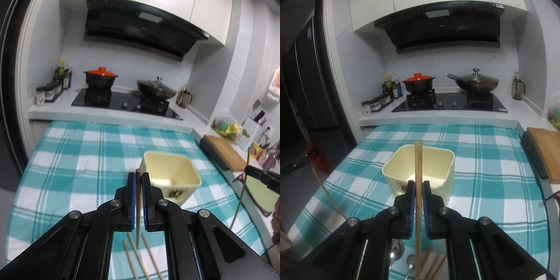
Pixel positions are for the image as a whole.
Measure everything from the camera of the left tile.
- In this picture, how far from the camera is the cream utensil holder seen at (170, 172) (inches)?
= 17.8
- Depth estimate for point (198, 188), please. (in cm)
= 47.3
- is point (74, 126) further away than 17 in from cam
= yes
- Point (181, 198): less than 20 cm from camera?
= no
